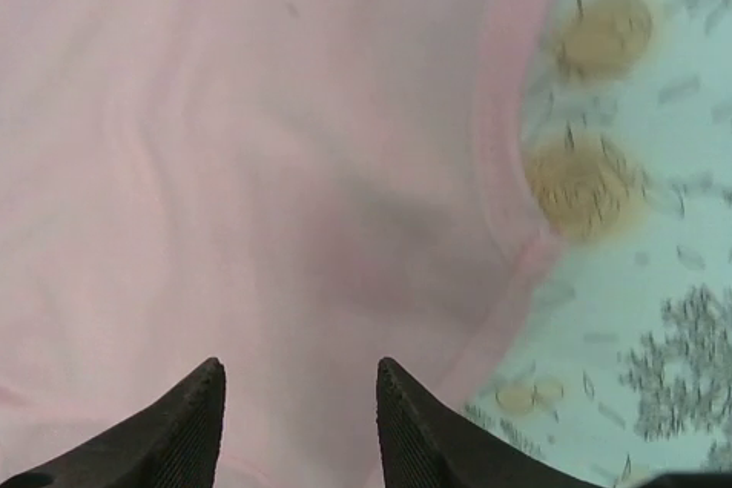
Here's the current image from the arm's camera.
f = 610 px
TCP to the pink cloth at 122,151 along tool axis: 9 cm
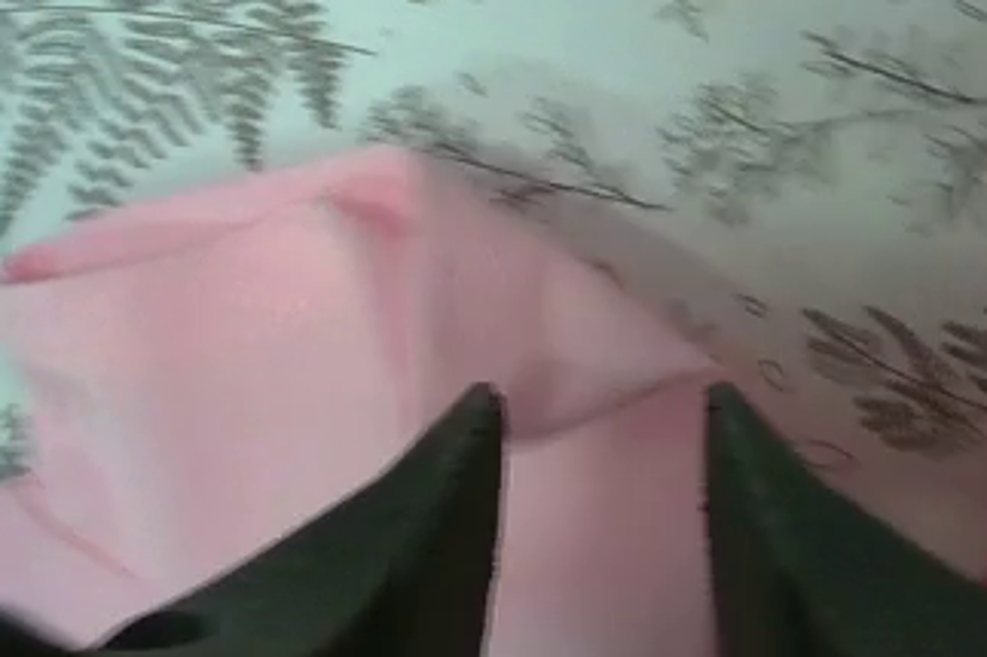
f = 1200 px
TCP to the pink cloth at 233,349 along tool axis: 4 cm
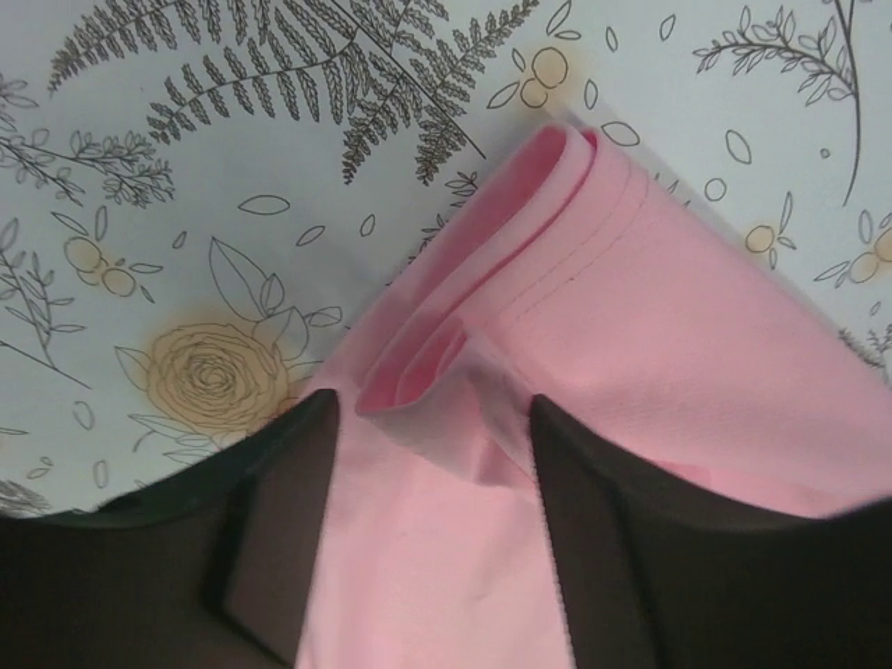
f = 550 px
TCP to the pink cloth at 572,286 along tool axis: 2 cm
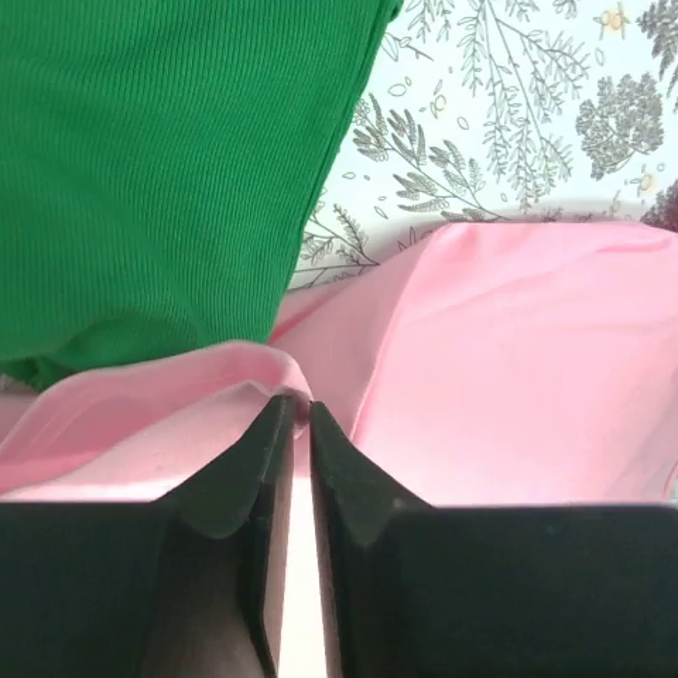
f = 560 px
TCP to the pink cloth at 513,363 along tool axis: 12 cm
